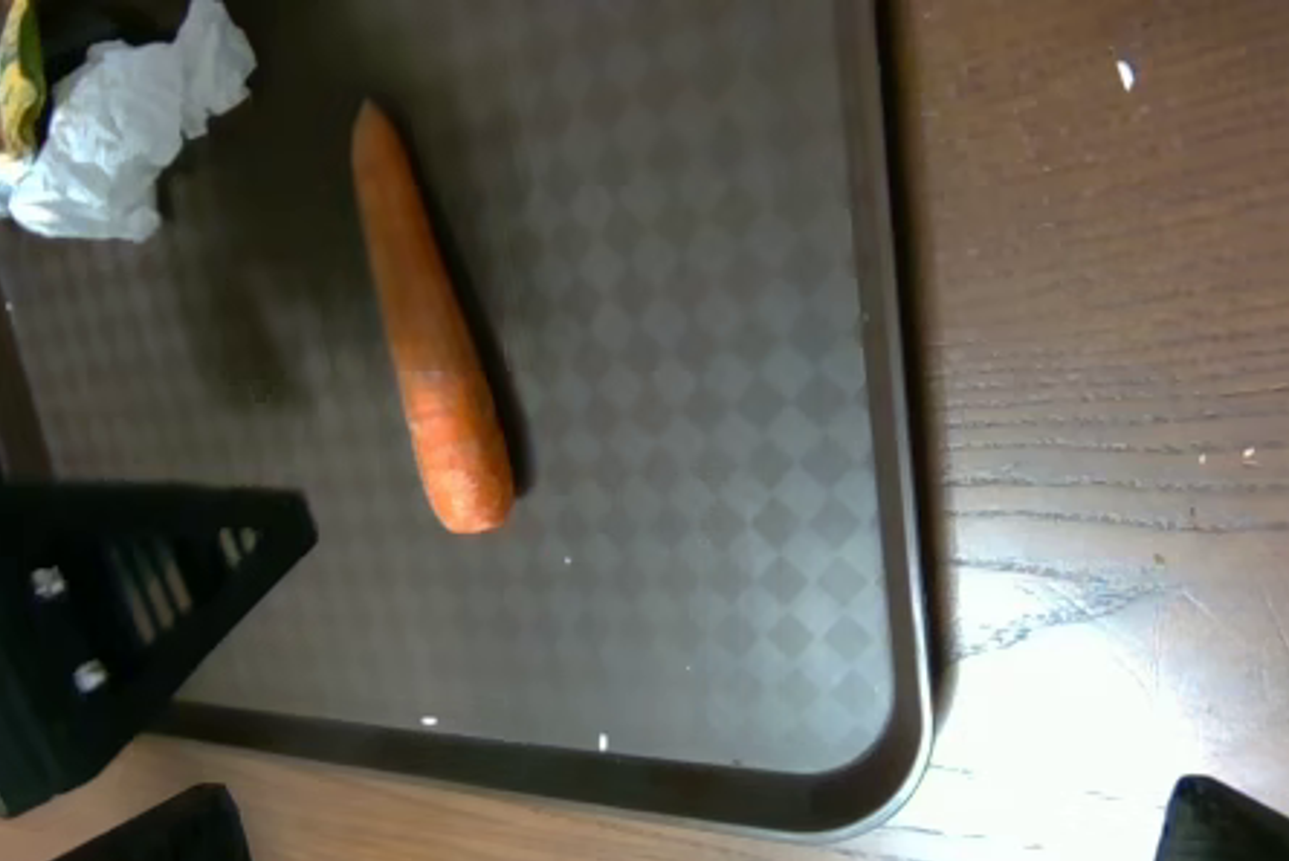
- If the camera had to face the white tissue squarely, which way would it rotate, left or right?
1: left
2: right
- 1: left
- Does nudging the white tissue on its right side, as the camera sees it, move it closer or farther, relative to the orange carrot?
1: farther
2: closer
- 1: farther
